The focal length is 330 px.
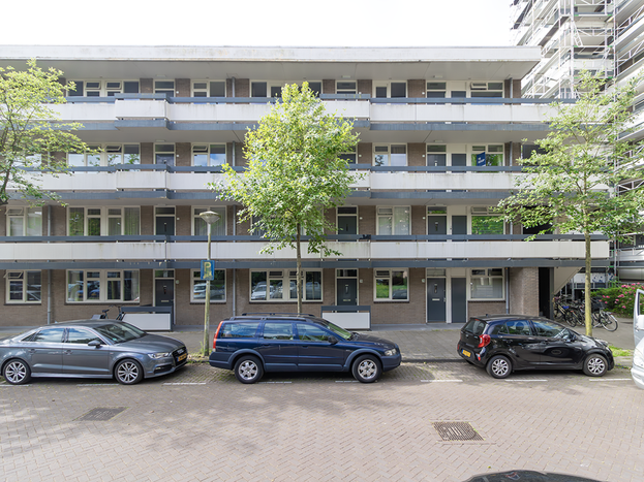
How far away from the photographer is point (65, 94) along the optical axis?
16.4 metres

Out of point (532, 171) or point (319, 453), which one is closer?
point (319, 453)

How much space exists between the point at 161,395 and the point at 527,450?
6.95 metres

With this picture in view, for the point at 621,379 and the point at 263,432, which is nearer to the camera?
the point at 263,432

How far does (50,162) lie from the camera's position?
13156mm

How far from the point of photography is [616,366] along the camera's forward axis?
8904mm

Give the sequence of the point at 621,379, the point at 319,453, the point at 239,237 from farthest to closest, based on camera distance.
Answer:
the point at 239,237, the point at 621,379, the point at 319,453

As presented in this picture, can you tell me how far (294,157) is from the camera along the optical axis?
1040 cm

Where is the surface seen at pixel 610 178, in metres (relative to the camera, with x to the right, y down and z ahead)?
(9.11, -1.99, 10.23)

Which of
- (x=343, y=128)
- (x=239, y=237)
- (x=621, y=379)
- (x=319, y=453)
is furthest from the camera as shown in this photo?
(x=239, y=237)

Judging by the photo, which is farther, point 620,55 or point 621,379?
point 620,55

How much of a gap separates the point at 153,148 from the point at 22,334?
32.9 ft

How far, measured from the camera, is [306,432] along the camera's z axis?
548 centimetres

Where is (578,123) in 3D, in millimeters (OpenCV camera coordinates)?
(8194, -3765, 10384)

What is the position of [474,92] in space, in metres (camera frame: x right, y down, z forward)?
(7.54, -7.32, 16.15)

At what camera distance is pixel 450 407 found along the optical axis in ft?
21.2

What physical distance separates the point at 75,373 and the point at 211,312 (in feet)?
23.6

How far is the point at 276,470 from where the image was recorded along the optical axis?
4471 millimetres

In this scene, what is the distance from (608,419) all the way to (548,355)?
2.41 meters

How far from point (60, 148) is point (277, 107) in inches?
359

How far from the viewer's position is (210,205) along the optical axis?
15.4 metres

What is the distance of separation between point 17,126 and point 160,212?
5597 mm

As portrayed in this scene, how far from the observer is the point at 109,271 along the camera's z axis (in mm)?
15654
